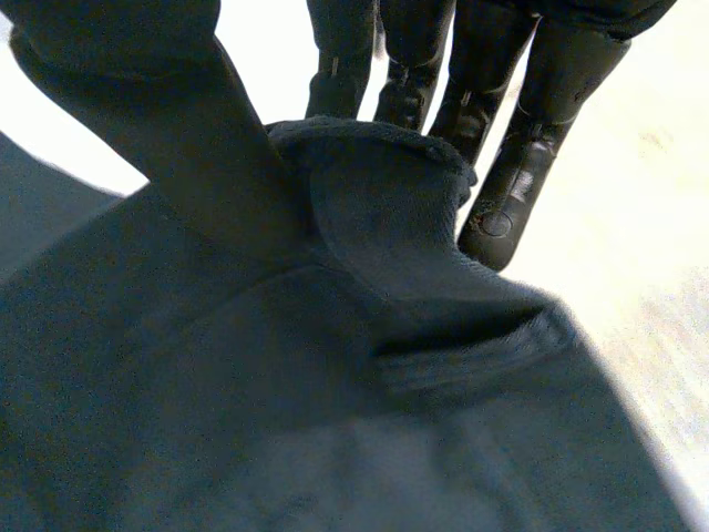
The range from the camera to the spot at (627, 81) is 0.76 m.
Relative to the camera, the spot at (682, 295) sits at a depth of 0.59 m.
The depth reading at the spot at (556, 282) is 0.71 m.
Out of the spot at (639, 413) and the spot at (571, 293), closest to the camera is the spot at (639, 413).
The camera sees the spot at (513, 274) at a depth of 0.77 m.
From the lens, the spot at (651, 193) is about 0.67 m away.
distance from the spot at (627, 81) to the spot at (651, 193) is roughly 0.23 m
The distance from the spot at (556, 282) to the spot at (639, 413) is 0.22 m.
